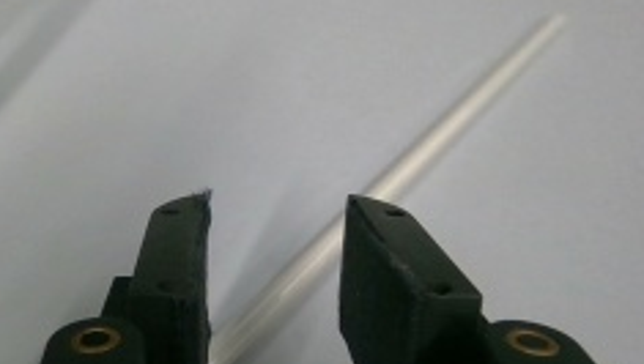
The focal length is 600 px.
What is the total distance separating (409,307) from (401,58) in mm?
112

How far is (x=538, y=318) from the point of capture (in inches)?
5.79

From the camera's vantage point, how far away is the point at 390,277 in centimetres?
8.3

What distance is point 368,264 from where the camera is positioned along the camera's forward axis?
9.1 cm

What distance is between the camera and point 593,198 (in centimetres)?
16.5

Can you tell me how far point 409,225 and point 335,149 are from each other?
0.224 ft

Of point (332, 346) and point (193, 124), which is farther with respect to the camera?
point (193, 124)

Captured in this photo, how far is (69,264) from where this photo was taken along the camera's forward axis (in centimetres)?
13.4

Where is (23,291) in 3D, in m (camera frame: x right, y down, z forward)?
(-0.070, 0.026, 0.129)

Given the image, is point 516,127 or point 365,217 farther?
point 516,127

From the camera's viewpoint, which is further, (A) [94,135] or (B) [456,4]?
(B) [456,4]

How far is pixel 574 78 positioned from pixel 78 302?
14.8cm

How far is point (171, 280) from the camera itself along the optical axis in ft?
0.245

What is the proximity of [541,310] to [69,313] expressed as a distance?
0.110m

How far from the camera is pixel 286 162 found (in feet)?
0.510

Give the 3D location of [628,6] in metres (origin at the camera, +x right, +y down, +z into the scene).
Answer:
(0.091, -0.052, 0.198)

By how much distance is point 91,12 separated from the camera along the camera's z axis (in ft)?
0.551
